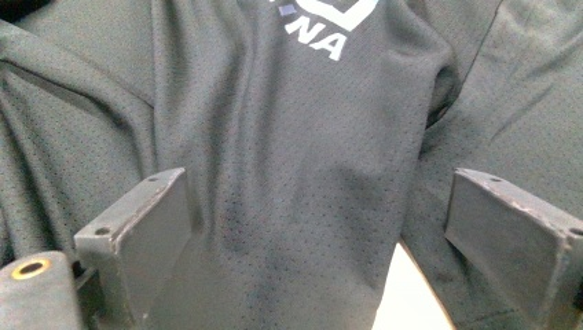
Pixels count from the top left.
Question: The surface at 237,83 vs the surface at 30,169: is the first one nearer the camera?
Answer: No.

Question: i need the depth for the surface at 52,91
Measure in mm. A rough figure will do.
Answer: The depth is 122 mm.

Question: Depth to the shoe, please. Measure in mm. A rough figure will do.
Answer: I can't answer that: there isn't a shoe in the photo.

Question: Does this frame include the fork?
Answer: No.

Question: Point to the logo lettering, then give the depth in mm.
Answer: 304,33, 147 mm

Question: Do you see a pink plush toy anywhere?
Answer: No.

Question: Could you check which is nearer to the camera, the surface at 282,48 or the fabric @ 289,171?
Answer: The fabric @ 289,171 is closer to the camera.

